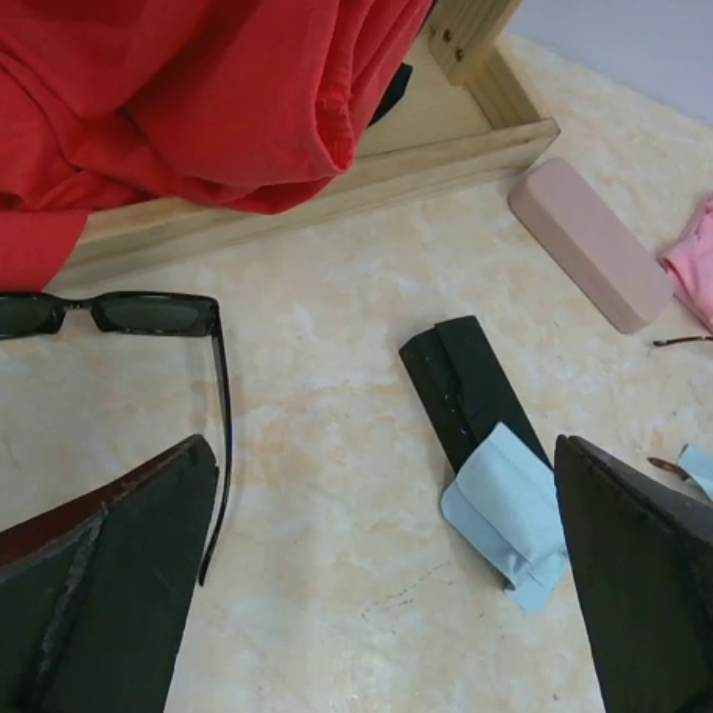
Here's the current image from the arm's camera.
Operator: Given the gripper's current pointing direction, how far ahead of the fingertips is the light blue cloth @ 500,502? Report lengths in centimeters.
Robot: 10.0
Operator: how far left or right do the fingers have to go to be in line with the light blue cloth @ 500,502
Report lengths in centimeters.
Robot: right 7.1
